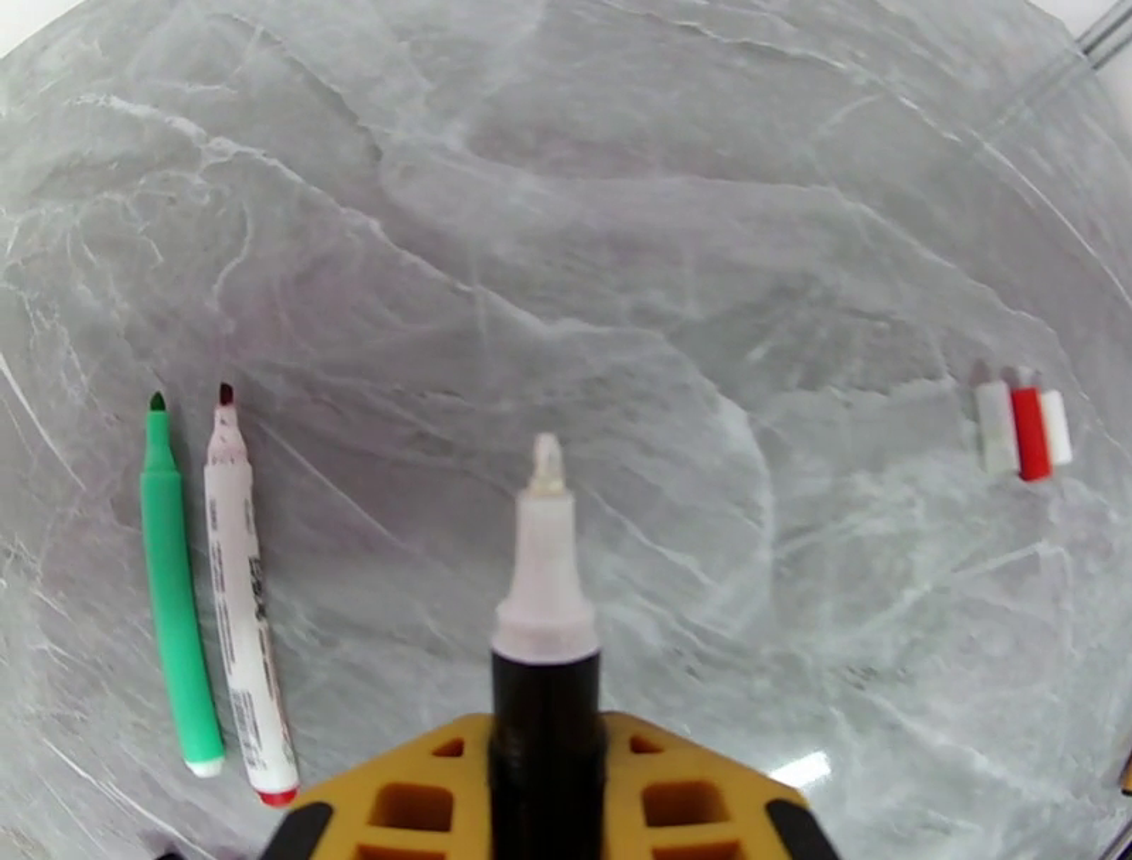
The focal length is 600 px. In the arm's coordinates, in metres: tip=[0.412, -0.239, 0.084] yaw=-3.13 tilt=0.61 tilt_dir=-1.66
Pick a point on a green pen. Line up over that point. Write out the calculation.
Green pen: pixel (177, 596)
Where the gripper would land: (568, 738)
Offset right in the picture ≈ -0.111 m
Offset up in the picture ≈ 0.010 m
Picture right, in the arm's axes = (cos(yaw), sin(yaw)) = (cos(-3.13), sin(-3.13)) = (-1.000, -0.012)
Picture up, in the arm's axes = (-sin(yaw), cos(yaw)) = (0.012, -1.000)
Move = offset right × picture right + offset up × picture up = -0.111 × (-1.000, -0.012) + 0.010 × (0.012, -1.000) = (0.111, -0.009) m
Target = tip + move = (0.412, -0.239) + (0.111, -0.009) = (0.523, -0.248) m
Distance to move = √(0.111² + (-0.009)²) = 0.111 m
Lined up to begin with (within 0.02 m)? 0.111 ≥ 0.02, so no
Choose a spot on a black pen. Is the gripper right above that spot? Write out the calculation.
Black pen: pixel (545, 709)
Where the gripper would land: (568, 738)
Offset right in the picture ≈ -0.006 m
Offset up in the picture ≈ 0.013 m
Picture right, in the arm's axes = (cos(yaw), sin(yaw)) = (cos(-3.13), sin(-3.13)) = (-1.000, -0.012)
Picture up, in the arm's axes = (-sin(yaw), cos(yaw)) = (0.012, -1.000)
Move = offset right × picture right + offset up × picture up = -0.006 × (-1.000, -0.012) + 0.013 × (0.012, -1.000) = (0.006, -0.013) m
Target = tip + move = (0.412, -0.239) + (0.006, -0.013) = (0.418, -0.252) m
Distance to move = √(0.006² + (-0.013)²) = 0.014 m
Lined up (within 0.02 m)? 0.014 < 0.02, so yes
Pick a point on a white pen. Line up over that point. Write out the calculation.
White pen: pixel (245, 596)
Where the gripper would land: (568, 738)
Offset right in the picture ≈ -0.085 m
Offset up in the picture ≈ 0.013 m
Picture right, in the arm's axes = (cos(yaw), sin(yaw)) = (cos(-3.13), sin(-3.13)) = (-1.000, -0.012)
Picture up, in the arm's axes = (-sin(yaw), cos(yaw)) = (0.012, -1.000)
Move = offset right × picture right + offset up × picture up = -0.085 × (-1.000, -0.012) + 0.013 × (0.012, -1.000) = (0.085, -0.012) m
Target = tip + move = (0.412, -0.239) + (0.085, -0.012) = (0.497, -0.251) m
Distance to move = √(0.085² + (-0.012)²) = 0.086 m
Lined up to begin with (within 0.02 m)? 0.086 ≥ 0.02, so no
